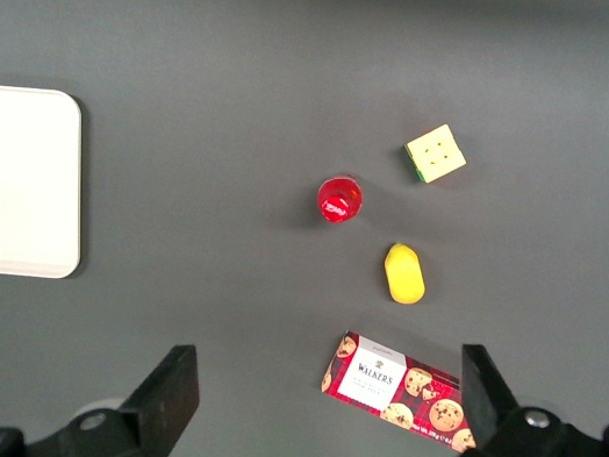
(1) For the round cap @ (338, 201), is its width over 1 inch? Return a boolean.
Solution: True
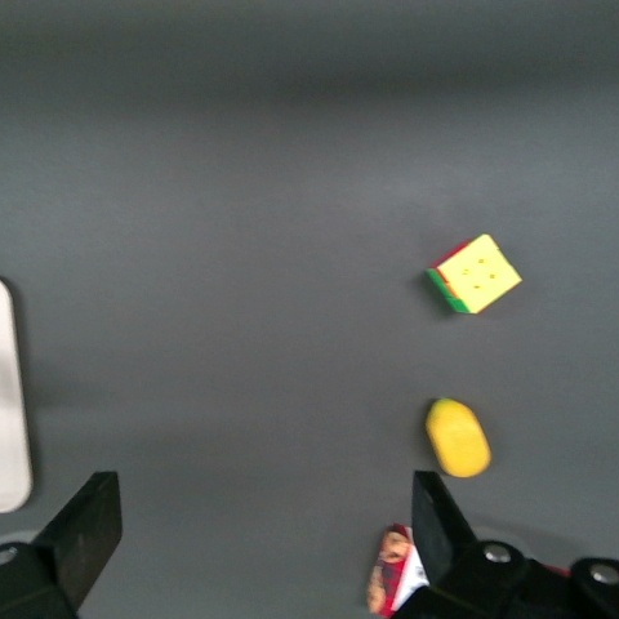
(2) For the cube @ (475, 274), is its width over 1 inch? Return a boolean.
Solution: True
